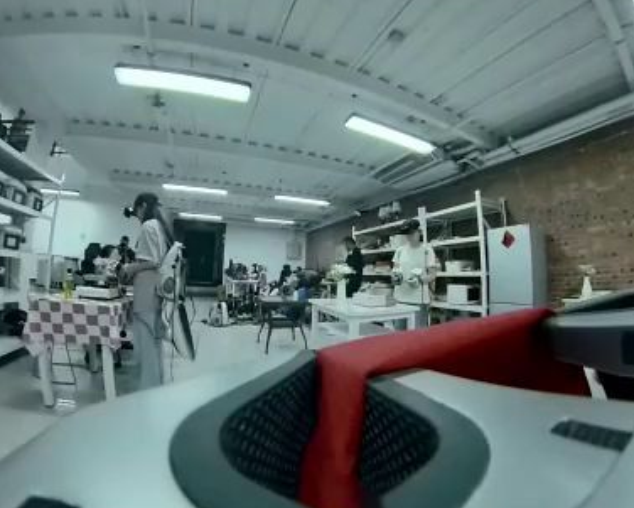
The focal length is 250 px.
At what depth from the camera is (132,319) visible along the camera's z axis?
1670 mm

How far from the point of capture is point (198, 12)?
1.349 metres

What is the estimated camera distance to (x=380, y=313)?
68.41 inches

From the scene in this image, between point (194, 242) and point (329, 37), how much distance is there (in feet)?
15.414

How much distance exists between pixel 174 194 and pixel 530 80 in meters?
5.872

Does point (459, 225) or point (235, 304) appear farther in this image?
point (235, 304)

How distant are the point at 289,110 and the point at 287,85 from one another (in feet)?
1.526

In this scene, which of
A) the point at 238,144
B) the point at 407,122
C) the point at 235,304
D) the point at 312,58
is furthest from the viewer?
the point at 235,304

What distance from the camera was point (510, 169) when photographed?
9.613ft

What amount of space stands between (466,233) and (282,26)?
140.89 inches

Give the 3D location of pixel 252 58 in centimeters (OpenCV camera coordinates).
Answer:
(-53.3, -157.9, 170.2)

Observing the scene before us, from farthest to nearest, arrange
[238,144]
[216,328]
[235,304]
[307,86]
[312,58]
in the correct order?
[235,304]
[216,328]
[238,144]
[307,86]
[312,58]

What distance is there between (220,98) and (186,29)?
40.42 inches

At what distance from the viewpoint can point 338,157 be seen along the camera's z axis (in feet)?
13.438

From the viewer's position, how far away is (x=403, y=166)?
150.30 inches

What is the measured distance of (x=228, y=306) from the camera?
4.965m

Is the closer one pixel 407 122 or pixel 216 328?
pixel 407 122

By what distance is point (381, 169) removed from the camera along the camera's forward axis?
4244 millimetres

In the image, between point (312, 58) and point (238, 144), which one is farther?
point (238, 144)

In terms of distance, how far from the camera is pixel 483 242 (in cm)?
276.6

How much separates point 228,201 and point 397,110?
3.663 meters

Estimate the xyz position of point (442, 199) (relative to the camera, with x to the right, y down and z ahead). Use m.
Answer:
(2.128, -0.883, 4.014)

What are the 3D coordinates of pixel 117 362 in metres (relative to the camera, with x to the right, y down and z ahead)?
(-1.965, 1.120, 2.108)
